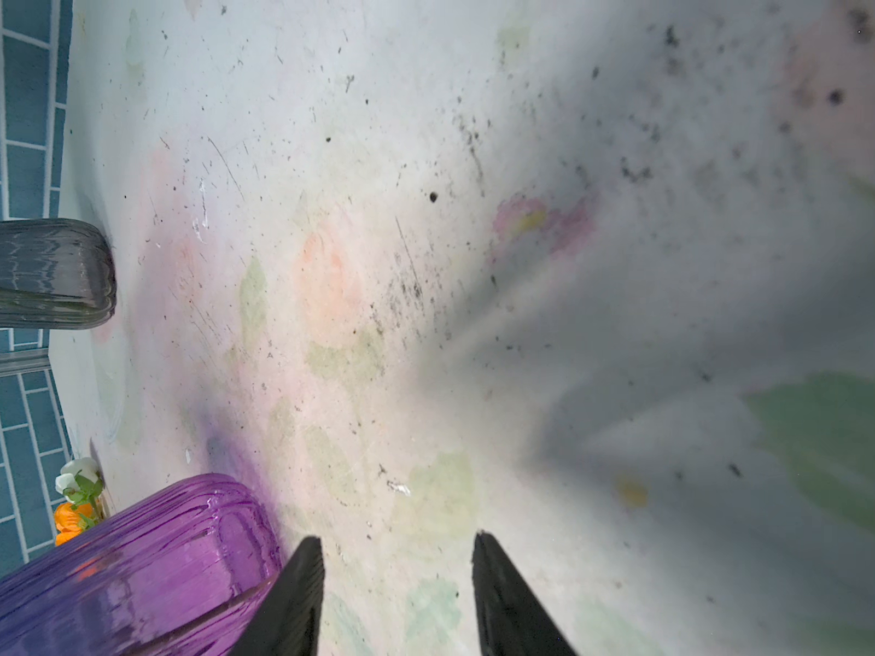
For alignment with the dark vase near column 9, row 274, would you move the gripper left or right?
Going by the photo, left.
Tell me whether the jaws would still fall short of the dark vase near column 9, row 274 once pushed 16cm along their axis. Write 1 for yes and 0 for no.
1
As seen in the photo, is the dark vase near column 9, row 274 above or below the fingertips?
The dark vase near column 9, row 274 appears above the fingertips in the photo.
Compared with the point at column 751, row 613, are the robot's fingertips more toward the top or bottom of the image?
The robot's fingertips are nearer the top of the image than the point at column 751, row 613.
